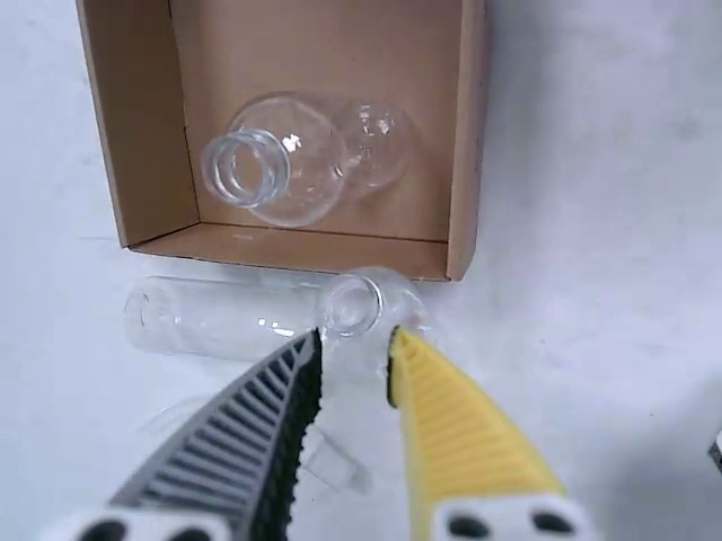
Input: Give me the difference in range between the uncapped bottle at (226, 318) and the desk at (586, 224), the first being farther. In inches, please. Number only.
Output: 3.1
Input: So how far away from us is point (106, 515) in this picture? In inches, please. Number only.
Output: 2.9
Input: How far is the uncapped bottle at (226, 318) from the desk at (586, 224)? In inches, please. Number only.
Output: 7.7
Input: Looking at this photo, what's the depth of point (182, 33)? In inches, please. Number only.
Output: 10.0
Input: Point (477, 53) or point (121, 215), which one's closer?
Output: point (477, 53)
